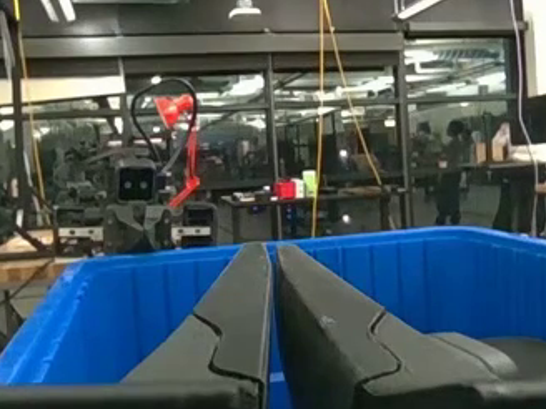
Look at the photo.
Query: How far is the point at (368, 72) from me, looking through this camera in mm? A rough figure will do. Format: JSON
Result: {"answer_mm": 5728}
Query: How far is the point at (476, 295) from me, looking through this camera in mm? A rough figure will do. Format: JSON
Result: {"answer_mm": 592}
Query: How far is the point at (460, 113) from me, looking through this camera in mm? A rough figure will do. Format: JSON
Result: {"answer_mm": 5981}
Query: How far is the point at (408, 368) from me, looking through this camera in mm? A rough figure will do. Format: JSON
Result: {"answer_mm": 63}
Query: How far is the point at (200, 256) from me, looking through this camera in mm? A rough figure will do. Format: JSON
Result: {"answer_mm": 567}
Query: How far is the point at (119, 265) from me, looking through this camera in mm? A rough figure will do. Format: JSON
Result: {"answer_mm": 548}
Query: How far back from the lens is the point at (30, 369) in mm? A rough figure will do. Format: JSON
Result: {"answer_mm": 286}
